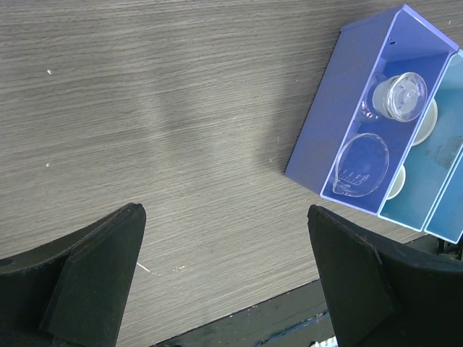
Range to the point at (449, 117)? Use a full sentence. The range from the camera to the point at (449, 117) is 30.9 cm.
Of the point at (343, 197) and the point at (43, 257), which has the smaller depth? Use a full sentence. Comparing how far the point at (343, 197) and the point at (43, 257) are from the camera, the nearer is the point at (43, 257).
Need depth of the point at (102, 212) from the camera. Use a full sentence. The depth of the point at (102, 212) is 25.4 cm.
